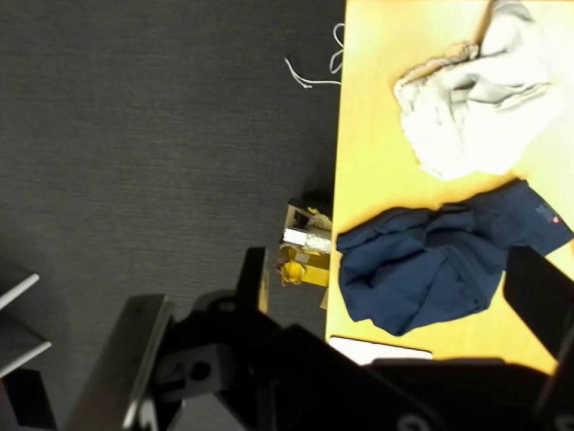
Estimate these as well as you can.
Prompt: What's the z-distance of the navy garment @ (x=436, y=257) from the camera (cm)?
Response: approx. 71.8 cm

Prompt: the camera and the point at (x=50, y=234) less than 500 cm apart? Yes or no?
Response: yes

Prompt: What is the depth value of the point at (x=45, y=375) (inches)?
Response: approx. 89.0 in

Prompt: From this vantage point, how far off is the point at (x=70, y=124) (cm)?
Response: approx. 165.5 cm

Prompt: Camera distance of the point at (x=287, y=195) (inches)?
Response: approx. 63.3 in

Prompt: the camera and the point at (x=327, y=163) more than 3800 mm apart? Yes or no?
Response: no

